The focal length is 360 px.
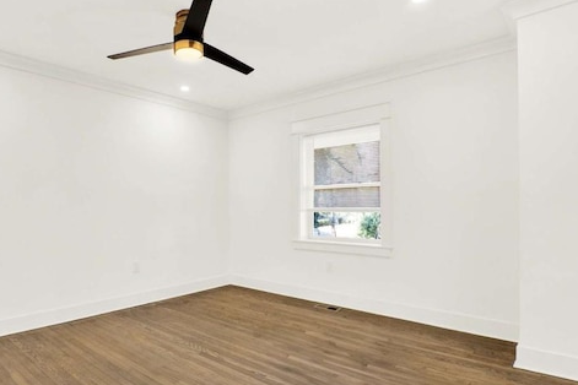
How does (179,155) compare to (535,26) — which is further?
(179,155)

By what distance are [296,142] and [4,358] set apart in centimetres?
385

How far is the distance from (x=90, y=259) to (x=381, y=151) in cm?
346

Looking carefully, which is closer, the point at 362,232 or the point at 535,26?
the point at 535,26

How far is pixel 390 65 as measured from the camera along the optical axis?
4082mm

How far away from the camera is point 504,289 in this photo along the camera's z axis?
342 centimetres

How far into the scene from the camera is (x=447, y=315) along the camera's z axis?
368 cm

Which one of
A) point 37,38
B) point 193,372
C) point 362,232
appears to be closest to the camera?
point 193,372

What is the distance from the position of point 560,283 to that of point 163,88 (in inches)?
169

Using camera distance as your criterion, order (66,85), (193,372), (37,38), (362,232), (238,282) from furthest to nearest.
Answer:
(238,282) → (362,232) → (66,85) → (37,38) → (193,372)

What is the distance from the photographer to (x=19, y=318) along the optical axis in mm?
3199

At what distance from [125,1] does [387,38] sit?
222 centimetres

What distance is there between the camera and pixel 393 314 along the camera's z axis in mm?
4004

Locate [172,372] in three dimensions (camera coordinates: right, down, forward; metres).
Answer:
(-0.85, 1.30, 2.50)

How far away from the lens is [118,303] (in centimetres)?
402

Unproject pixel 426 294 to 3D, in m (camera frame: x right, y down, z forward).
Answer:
(1.38, 1.05, 3.84)

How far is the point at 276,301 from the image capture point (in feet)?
15.0

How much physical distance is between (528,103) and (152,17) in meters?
2.90

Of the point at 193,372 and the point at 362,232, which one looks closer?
the point at 193,372

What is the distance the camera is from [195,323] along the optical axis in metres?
3.61

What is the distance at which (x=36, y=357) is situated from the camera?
265cm

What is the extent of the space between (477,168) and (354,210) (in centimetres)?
137

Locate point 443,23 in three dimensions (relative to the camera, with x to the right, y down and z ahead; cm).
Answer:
(125, -138, 322)
